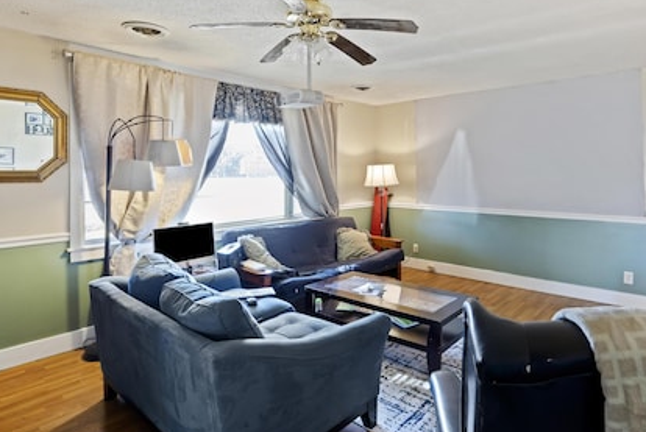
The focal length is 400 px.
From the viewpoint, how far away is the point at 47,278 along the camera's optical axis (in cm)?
313

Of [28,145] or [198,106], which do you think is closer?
[28,145]

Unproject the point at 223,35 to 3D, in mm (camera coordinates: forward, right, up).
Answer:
(2847, -695, 1300)

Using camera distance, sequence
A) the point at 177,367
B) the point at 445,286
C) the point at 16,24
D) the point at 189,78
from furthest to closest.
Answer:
1. the point at 445,286
2. the point at 189,78
3. the point at 16,24
4. the point at 177,367

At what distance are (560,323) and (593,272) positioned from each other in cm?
402

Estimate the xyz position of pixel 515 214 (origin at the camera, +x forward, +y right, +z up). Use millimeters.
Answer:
(4496, 2220, 31)

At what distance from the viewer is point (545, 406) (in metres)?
0.68

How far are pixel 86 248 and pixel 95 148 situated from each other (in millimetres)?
773

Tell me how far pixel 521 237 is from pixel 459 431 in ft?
12.6

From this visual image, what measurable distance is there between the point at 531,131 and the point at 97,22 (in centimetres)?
413

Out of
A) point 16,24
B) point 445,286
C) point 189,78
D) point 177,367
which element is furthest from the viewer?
point 445,286

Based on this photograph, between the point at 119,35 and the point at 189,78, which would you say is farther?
the point at 189,78

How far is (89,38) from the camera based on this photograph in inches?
117

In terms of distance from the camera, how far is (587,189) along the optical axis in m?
3.97

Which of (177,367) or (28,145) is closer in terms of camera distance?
(177,367)

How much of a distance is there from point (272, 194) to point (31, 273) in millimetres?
2349

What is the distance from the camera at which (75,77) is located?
10.2 feet

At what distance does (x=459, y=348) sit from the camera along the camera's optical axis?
9.96ft

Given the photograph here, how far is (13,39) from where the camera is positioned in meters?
2.85

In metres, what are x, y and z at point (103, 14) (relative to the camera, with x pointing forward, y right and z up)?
(2.52, -1.35, 1.26)

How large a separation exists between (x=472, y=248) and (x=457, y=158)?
114 cm

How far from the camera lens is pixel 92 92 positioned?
10.4ft

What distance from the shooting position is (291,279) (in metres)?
3.55
